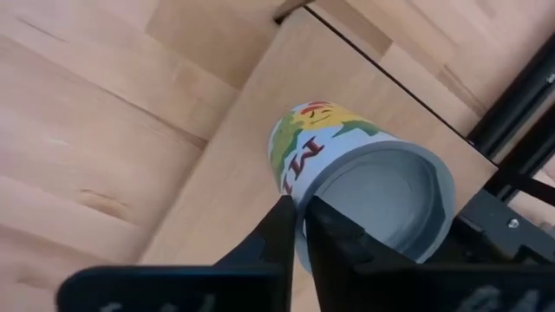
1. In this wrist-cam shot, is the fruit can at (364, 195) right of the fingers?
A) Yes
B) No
A
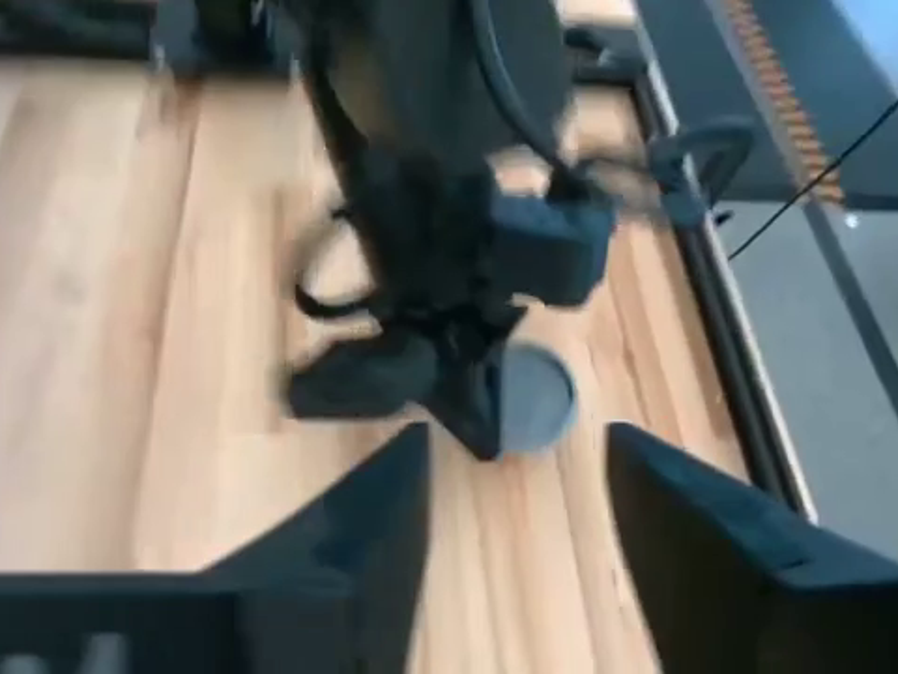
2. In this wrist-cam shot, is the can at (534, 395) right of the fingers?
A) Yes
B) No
A
